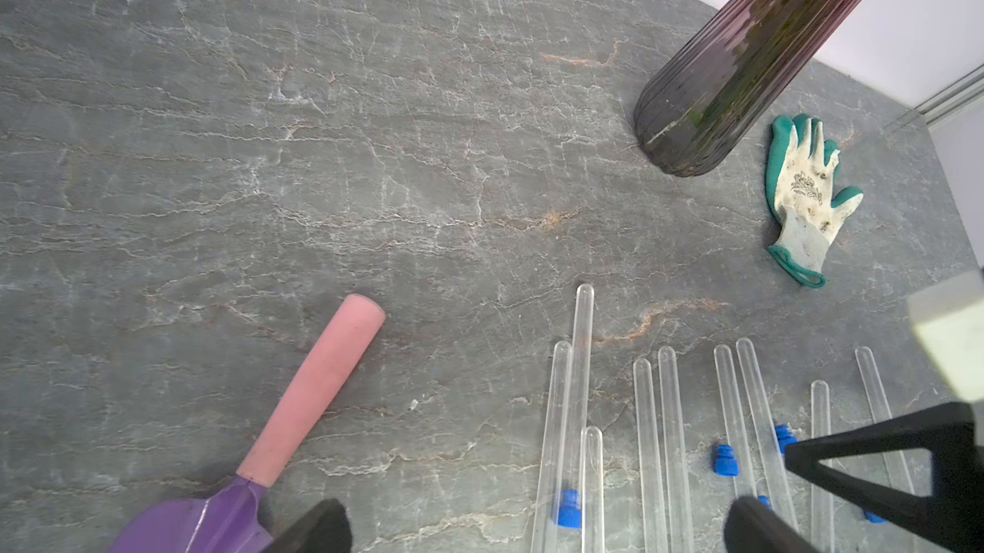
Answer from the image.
The physical width of the pink handle comes out to 0.9 inches.
The camera sees the pink handle at a depth of 8.0 inches.
